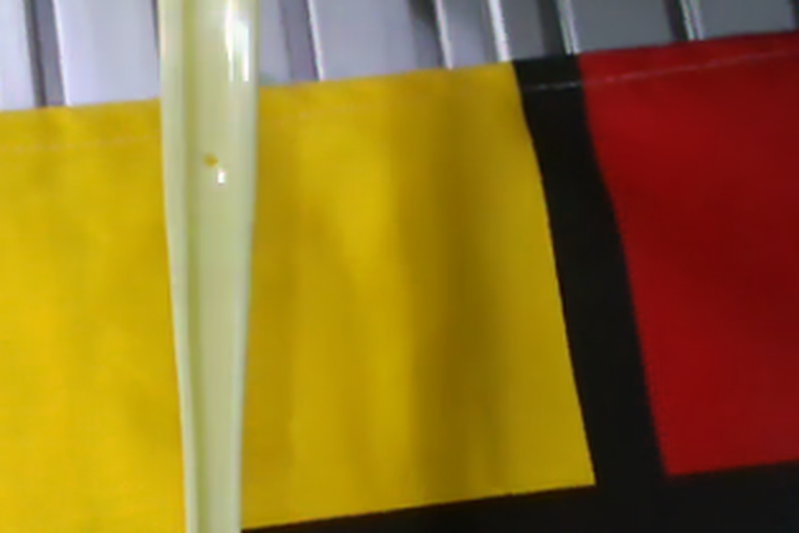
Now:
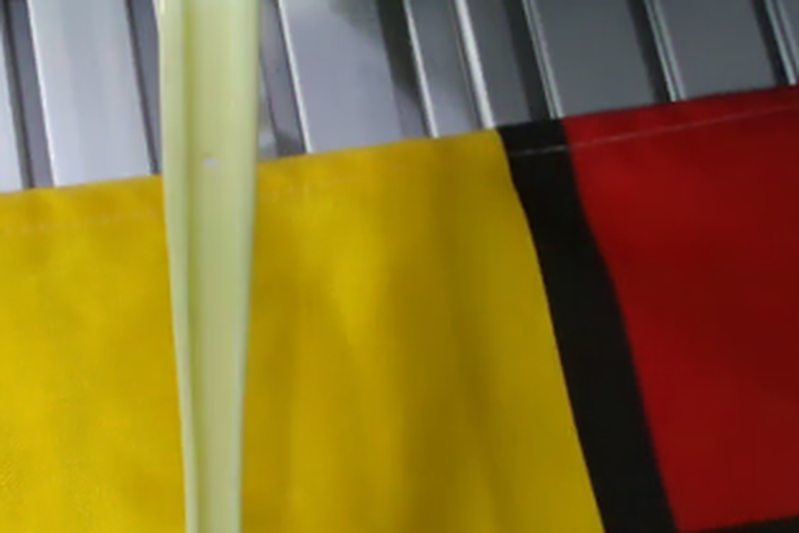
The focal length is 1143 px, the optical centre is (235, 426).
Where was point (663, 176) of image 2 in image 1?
[676, 113]
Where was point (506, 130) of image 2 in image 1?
[520, 64]
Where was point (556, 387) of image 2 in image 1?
[556, 334]
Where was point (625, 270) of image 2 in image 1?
[631, 214]
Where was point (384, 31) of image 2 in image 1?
out of view
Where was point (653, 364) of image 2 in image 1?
[652, 310]
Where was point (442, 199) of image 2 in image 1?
[451, 140]
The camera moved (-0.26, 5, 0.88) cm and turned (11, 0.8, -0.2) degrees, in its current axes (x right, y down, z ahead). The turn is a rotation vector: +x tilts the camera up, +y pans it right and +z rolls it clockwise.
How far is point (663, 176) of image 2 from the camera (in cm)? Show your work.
In image 1: (676, 113)
Lens distortion: small
Corrected for the turn = (676, 113) rotated by (-11, -0.8, 0.2) degrees = (644, 342)
Parallax in y = 342 - 176 = 166 px
Pixels from centre = 342 - 426 = -84 px
Depth = (focal length · move down - pixels from centre · move ahead) / parallax = (1143 · 5 - (-84) · 0.88) / 166 = (5715 - (-73.92)) / 166 = 5788.92 / 166 = 34.9 cm
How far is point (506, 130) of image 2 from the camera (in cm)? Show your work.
In image 1: (520, 64)
Lens distortion: small
Corrected for the turn = (520, 64) rotated by (-11, -0.8, 0.2) degrees = (493, 296)
Parallax in y = 296 - 130 = 166 px
Pixels from centre = 296 - 426 = -130 px
Depth = (focal length · move down - pixels from centre · move ahead) / parallax = (1143 · 5 - (-130) · 0.88) / 166 = (5715 - (-114.4)) / 166 = 5829.4 / 166 = 35.1 cm
